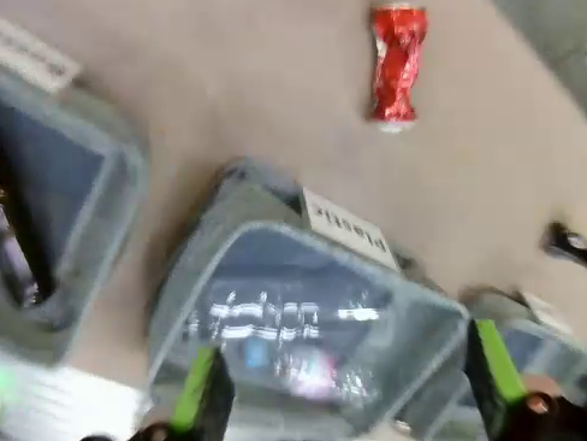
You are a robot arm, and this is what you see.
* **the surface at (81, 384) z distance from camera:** 58.0 cm.
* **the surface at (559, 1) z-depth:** 147.8 cm.
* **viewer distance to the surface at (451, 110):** 46.6 cm.
